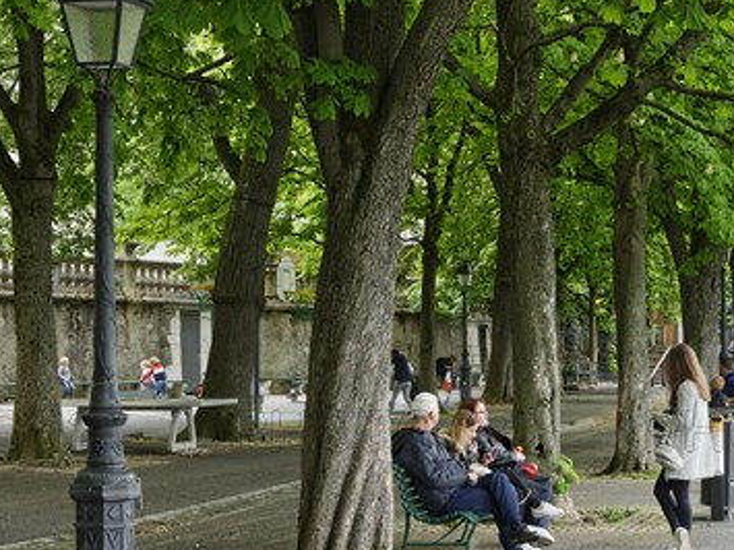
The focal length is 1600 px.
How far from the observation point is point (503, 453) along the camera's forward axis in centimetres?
1329

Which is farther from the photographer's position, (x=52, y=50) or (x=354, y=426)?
(x=52, y=50)

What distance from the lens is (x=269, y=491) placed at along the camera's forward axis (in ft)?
62.0

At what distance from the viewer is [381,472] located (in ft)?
33.2

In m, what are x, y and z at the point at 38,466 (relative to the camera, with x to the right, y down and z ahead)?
(-4.41, 2.57, 21.61)

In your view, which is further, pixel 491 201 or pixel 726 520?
pixel 491 201

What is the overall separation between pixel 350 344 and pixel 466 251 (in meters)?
34.1

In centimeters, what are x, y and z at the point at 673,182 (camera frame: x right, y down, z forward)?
(507, -153, 2637)

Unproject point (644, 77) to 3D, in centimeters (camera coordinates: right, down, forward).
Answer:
(297, -212, 1712)

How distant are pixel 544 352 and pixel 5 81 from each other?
1859 cm

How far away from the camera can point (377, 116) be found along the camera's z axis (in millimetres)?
10197

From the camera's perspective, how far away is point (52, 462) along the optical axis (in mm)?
21773

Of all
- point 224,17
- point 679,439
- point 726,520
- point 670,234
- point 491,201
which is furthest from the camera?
point 491,201

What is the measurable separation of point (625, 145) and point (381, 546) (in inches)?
469

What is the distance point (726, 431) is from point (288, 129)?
1203cm

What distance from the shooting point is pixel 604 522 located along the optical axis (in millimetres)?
15337

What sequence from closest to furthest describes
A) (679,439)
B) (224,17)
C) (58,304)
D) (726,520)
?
(224,17)
(679,439)
(726,520)
(58,304)

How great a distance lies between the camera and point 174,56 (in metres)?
19.5

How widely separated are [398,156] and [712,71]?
36.6ft

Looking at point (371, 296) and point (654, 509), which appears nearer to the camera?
point (371, 296)

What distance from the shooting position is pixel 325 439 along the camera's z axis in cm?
1001

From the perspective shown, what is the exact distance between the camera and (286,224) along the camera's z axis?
38.9 meters

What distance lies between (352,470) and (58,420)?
12887 millimetres
